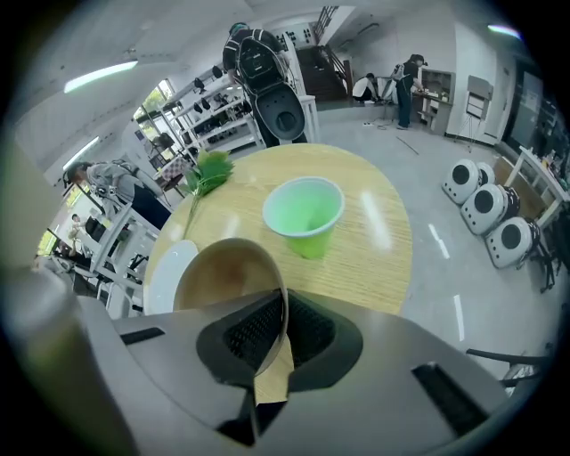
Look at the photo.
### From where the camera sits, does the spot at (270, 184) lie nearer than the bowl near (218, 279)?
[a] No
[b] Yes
a

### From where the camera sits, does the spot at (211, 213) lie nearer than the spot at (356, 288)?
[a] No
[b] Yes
a

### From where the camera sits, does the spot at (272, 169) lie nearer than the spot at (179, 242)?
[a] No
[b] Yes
a

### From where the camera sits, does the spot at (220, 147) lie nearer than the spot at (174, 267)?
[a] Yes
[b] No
b

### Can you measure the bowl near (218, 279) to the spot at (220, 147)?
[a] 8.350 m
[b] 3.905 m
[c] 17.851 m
b

